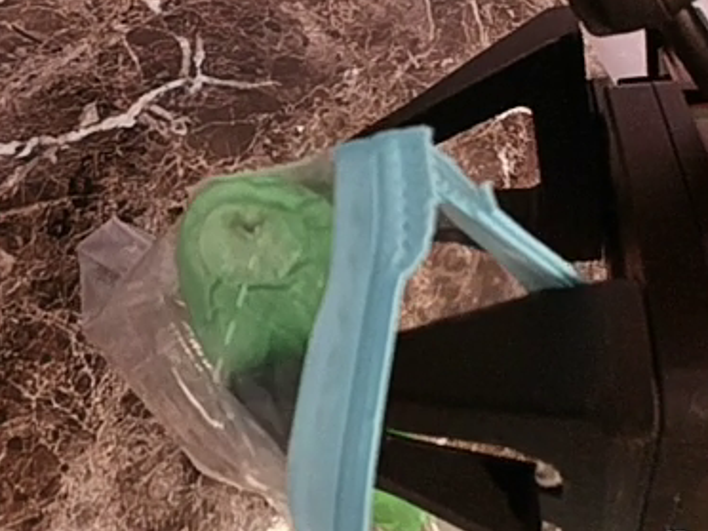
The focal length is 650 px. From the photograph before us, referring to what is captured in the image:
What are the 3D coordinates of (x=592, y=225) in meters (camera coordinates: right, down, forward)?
(0.061, -0.010, 0.160)

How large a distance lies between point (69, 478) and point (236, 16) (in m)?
0.240

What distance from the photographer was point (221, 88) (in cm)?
30.6

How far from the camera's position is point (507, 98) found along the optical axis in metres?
0.140

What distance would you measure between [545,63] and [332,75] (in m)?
0.232

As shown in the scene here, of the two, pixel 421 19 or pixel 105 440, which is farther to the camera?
pixel 421 19

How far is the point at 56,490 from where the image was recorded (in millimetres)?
215

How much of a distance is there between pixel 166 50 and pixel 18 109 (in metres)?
0.081

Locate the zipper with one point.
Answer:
(345, 419)

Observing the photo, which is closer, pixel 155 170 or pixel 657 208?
pixel 657 208

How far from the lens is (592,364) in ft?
0.257

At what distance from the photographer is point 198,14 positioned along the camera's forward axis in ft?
1.017

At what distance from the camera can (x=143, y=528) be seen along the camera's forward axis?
230 mm

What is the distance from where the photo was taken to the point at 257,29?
0.329 metres

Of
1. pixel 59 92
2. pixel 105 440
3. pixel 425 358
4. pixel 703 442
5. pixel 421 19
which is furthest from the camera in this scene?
pixel 421 19

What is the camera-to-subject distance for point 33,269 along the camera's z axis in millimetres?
233

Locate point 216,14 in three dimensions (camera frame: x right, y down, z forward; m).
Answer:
(-0.072, -0.130, 0.317)

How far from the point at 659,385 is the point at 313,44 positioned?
313mm
